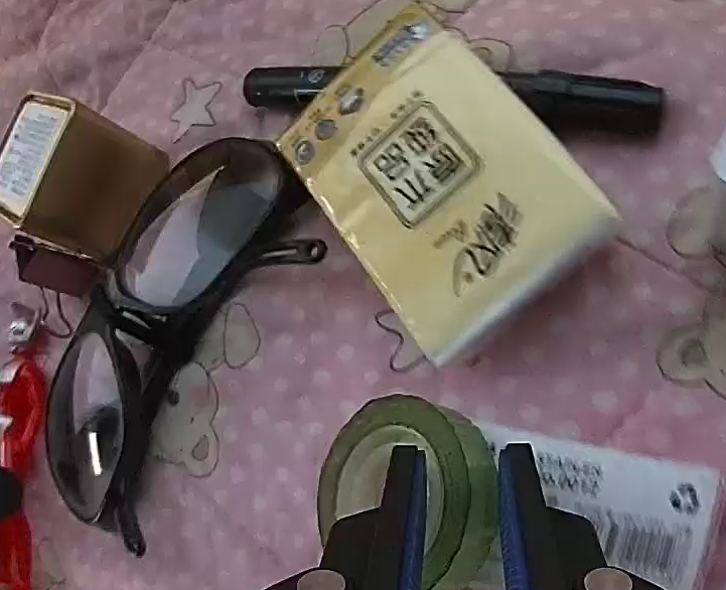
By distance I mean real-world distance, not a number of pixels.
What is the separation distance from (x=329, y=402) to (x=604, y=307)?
77mm

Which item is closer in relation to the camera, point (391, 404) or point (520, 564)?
point (520, 564)

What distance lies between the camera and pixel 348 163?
14.7cm

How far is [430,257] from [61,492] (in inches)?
5.98

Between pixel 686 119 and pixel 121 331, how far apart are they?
17.5 cm

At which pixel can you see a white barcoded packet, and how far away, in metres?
(622, 512), 0.114 metres

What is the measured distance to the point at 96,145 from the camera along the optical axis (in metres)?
0.195

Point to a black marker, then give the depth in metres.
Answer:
(592, 96), 0.143 metres

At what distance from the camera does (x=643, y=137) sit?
0.144 metres

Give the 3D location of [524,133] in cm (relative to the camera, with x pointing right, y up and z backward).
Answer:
(3.4, 3.5, -12.8)

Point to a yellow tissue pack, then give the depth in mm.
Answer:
(451,199), 135 mm

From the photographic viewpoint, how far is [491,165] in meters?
0.131

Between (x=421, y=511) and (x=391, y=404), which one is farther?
(x=391, y=404)

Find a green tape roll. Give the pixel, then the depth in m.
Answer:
(360, 461), 0.136 m

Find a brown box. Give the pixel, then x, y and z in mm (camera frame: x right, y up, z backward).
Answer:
(80, 180), at (-97, 38, -194)

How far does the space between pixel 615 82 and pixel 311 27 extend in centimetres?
11.0

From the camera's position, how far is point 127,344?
0.190m

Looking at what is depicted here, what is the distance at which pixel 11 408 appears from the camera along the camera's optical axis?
0.706 ft

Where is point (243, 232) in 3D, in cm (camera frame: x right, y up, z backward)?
(-3.4, 1.8, -17.3)

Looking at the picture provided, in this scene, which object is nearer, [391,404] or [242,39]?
[391,404]

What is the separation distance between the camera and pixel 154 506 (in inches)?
7.46

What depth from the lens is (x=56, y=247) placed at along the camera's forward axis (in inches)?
7.98
